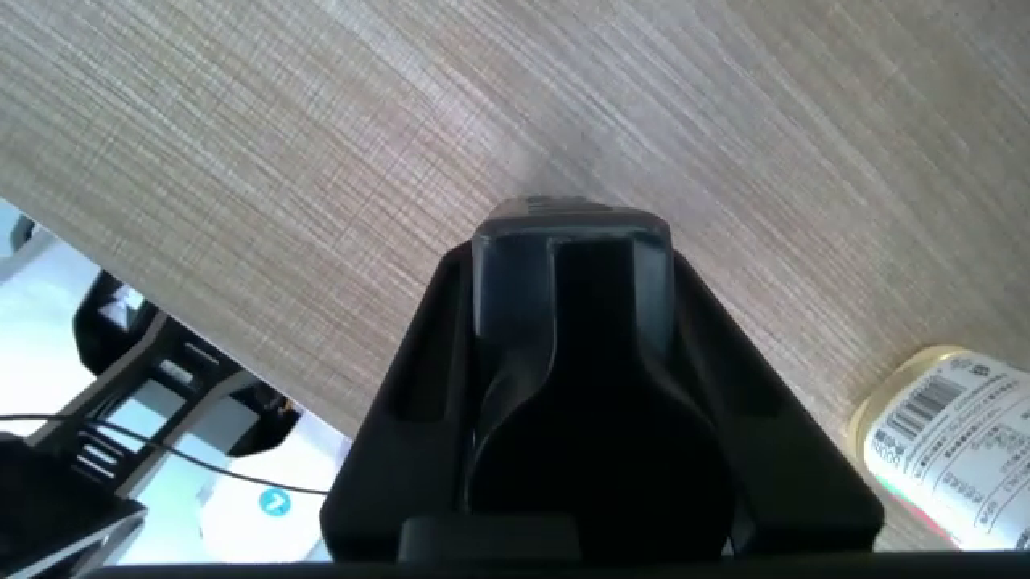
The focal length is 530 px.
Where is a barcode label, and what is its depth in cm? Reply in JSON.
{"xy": [926, 407], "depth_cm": 18.3}
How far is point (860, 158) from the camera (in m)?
0.194
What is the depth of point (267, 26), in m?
0.178
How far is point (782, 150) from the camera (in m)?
0.192
